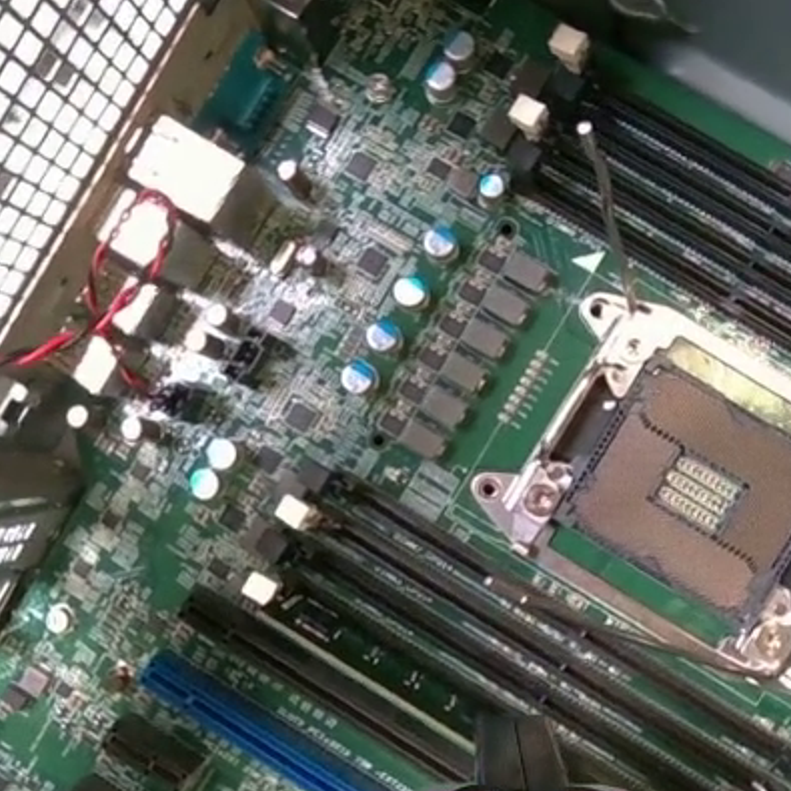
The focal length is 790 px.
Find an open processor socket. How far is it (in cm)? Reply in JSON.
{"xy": [699, 483], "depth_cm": 21.0}
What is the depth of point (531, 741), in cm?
13.3
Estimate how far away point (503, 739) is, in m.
0.134
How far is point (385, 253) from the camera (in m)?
0.215
